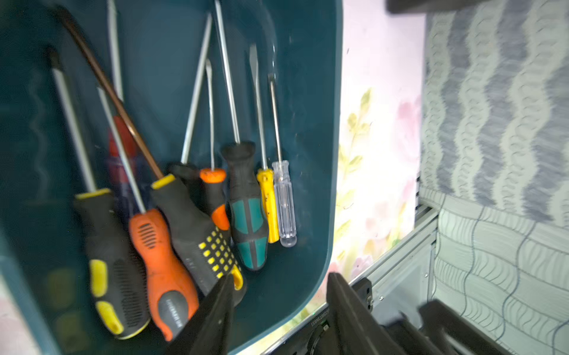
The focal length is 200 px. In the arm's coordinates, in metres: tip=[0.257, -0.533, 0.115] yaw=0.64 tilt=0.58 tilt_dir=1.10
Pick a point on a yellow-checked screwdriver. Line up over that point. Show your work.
Yellow-checked screwdriver: pixel (200, 233)
Where the gripper would land: (233, 221)
Gap right in the image ≈ -0.027 m
Gap up in the image ≈ 0.004 m
Image right, in the arm's axes = (cos(yaw), sin(yaw)) = (cos(0.64), sin(0.64)) = (0.802, 0.597)
Image up, in the arm's axes = (-sin(yaw), cos(yaw)) = (-0.597, 0.802)
Move = gap right × image right + gap up × image up = -0.027 × (0.802, 0.597) + 0.004 × (-0.597, 0.802) = (-0.024, -0.013) m
Goal = tip + move = (0.257, -0.533) + (-0.024, -0.013) = (0.233, -0.546) m
Distance to move = √((-0.024)² + (-0.013)²) = 0.027 m
Lined up already (within 0.02 m)? 0.027 ≥ 0.02, so no
